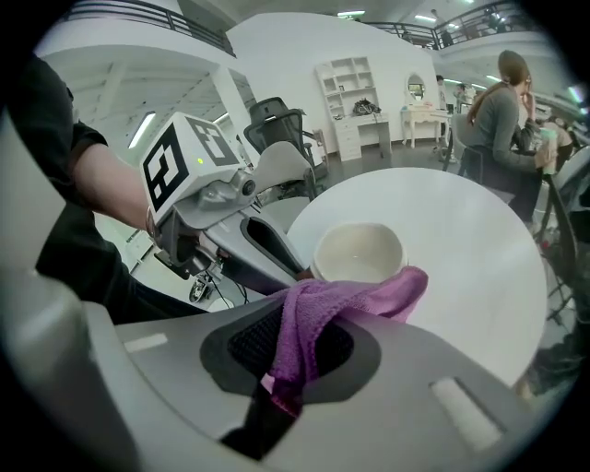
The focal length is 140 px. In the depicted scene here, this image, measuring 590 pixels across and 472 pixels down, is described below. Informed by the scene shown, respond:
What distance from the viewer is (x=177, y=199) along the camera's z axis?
0.081 metres

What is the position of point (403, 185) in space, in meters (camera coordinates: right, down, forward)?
(0.267, -0.108, 0.284)

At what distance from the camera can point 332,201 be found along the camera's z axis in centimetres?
34.0

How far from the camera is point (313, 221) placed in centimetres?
31.0

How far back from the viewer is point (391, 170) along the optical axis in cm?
34.4

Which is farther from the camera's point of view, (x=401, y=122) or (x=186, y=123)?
(x=401, y=122)

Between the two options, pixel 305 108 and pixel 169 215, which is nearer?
pixel 169 215

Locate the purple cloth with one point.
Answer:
(342,301)

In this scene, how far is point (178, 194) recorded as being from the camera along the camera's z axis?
0.078m

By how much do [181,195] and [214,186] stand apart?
31 mm

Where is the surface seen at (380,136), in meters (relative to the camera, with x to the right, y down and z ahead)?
(1.739, -1.883, 2.264)

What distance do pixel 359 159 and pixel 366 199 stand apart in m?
2.561

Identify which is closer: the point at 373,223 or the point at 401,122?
the point at 373,223

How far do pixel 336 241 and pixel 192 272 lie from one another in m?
0.174

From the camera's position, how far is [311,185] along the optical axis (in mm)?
689

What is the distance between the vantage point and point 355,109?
6.491 feet

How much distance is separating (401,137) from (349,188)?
11.114ft

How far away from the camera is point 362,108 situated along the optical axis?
1.872 metres
